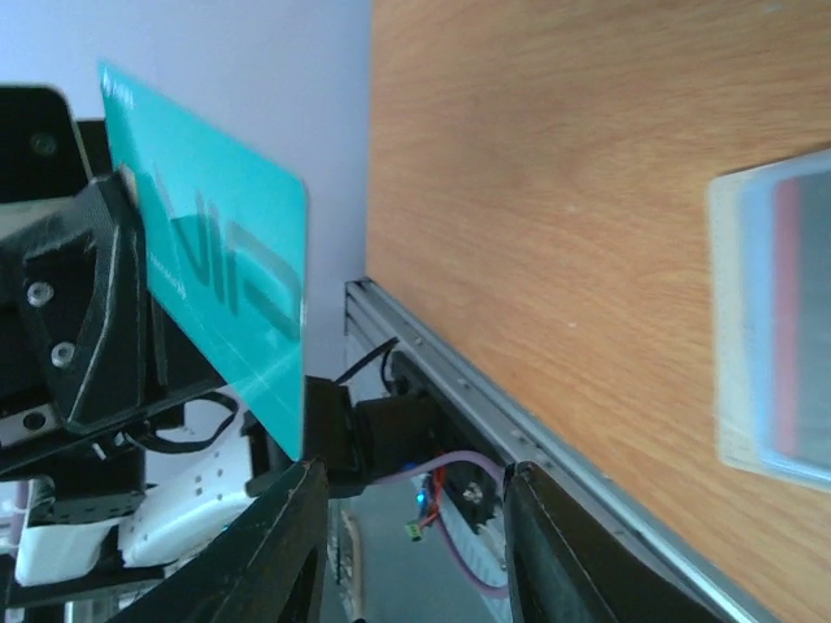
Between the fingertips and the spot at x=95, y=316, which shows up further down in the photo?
The fingertips are further down in the photo.
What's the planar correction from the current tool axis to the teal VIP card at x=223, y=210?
Aligning the claw with the teal VIP card at x=223, y=210 in the tool frame takes 0.03 m to the left and 0.05 m up.
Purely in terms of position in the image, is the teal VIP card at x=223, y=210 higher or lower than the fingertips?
In the image, the teal VIP card at x=223, y=210 appears higher than the fingertips.
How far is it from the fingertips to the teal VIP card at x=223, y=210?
Measured at the fingertips, my distance to the teal VIP card at x=223, y=210 is 0.06 m.
